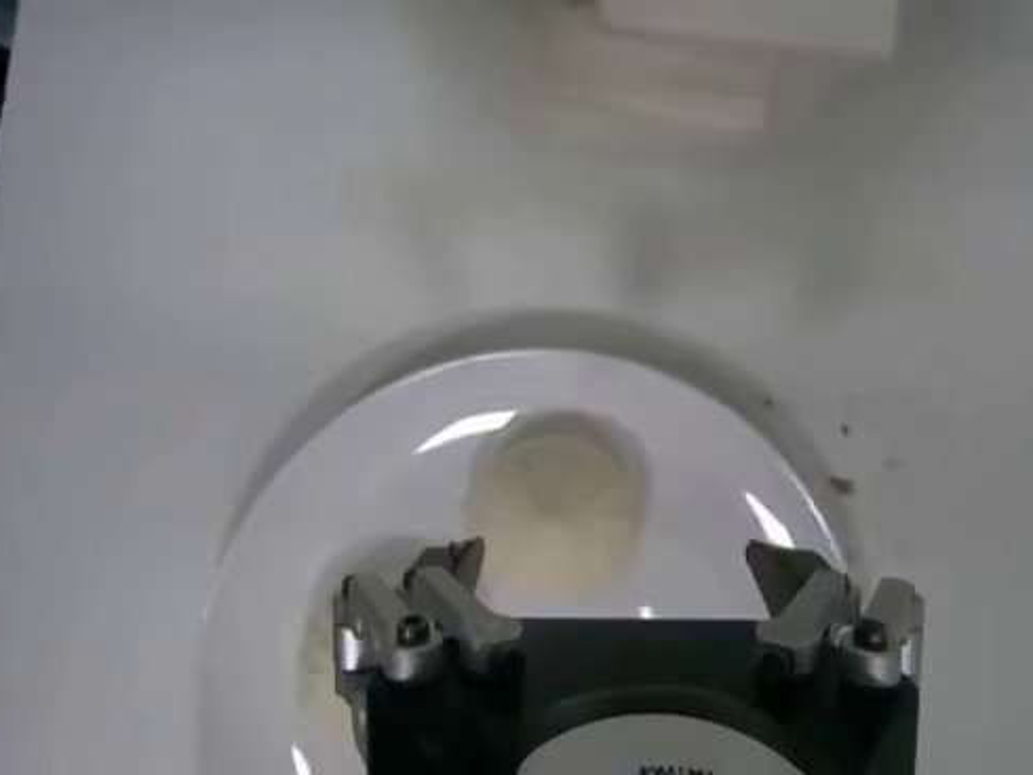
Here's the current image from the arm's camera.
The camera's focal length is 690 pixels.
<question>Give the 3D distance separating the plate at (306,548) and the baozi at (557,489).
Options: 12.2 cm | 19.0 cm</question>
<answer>12.2 cm</answer>
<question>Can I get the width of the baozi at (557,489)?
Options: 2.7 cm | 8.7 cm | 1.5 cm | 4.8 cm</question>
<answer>8.7 cm</answer>
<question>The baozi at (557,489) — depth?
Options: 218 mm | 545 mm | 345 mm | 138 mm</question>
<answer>345 mm</answer>
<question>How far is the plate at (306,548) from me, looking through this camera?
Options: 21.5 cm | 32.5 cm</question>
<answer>32.5 cm</answer>
